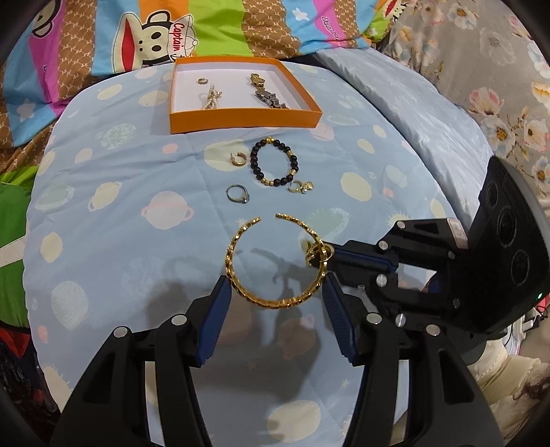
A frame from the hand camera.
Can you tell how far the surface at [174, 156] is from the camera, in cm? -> about 20.9 cm
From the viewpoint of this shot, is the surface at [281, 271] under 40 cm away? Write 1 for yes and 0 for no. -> 1
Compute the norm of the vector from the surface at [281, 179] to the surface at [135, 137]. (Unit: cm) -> about 19.3 cm
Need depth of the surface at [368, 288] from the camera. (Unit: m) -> about 0.116 m
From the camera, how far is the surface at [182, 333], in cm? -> about 6.9 cm
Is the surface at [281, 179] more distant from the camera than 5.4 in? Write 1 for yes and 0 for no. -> 1
